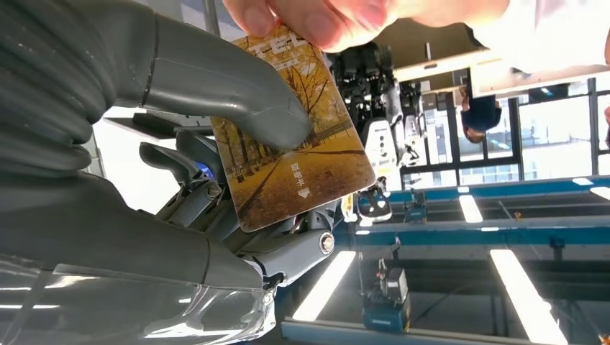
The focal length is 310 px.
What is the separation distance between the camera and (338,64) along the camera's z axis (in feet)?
6.210

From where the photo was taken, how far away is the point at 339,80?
191.6cm

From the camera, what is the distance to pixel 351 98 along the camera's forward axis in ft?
6.236

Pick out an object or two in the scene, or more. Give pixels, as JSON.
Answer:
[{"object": "room key card", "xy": [298, 155]}]

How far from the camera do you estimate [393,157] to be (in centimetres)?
194.8
